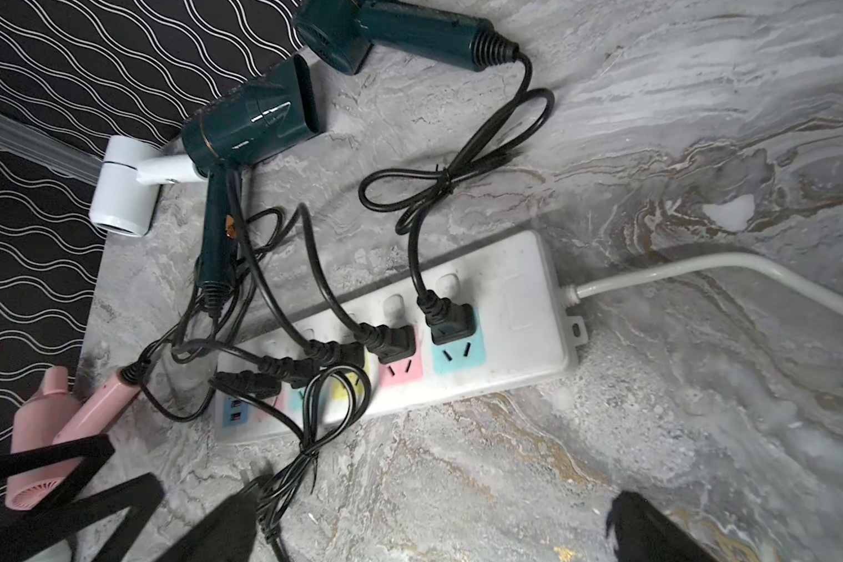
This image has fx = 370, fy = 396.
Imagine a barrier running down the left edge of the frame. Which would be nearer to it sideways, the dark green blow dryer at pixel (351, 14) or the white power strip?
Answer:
the dark green blow dryer
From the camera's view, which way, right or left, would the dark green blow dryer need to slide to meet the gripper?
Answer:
right
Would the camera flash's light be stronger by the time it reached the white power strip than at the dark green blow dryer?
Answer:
yes
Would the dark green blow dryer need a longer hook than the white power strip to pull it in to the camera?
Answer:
yes
